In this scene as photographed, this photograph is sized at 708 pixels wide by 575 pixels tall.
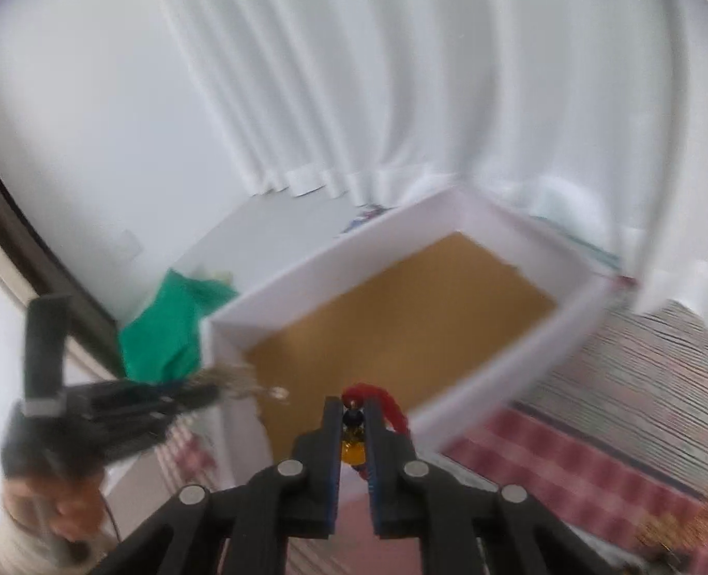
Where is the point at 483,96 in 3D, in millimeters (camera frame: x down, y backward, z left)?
(-300, -398, -198)

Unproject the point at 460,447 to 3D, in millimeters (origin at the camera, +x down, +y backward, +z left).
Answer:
(167, -293, -115)

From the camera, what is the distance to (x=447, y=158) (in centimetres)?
50.2

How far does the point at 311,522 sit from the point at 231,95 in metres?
0.96

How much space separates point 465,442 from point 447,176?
0.43m

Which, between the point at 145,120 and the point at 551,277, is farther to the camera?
the point at 145,120

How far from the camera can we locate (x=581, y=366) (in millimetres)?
301

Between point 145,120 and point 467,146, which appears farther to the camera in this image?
point 145,120

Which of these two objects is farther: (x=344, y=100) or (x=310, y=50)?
(x=344, y=100)

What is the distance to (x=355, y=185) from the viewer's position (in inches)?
27.33

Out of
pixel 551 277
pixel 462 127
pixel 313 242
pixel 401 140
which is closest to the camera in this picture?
pixel 551 277

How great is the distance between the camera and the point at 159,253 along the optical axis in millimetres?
885

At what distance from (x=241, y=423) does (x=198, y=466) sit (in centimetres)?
13.1

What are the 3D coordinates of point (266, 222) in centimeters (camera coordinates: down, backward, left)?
(-18.3, -84.8, 24.0)

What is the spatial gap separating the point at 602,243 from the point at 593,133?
0.18 m

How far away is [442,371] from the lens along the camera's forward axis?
0.36 m

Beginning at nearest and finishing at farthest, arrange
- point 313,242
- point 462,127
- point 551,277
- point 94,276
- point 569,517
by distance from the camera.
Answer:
point 569,517, point 551,277, point 462,127, point 313,242, point 94,276

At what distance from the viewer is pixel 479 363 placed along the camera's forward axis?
35.3 centimetres

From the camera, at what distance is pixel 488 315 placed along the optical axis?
399 mm

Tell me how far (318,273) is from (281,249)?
0.898 ft

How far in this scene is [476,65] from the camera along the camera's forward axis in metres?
0.35

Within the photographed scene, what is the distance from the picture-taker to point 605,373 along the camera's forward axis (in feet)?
0.92

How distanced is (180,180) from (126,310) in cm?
45.5
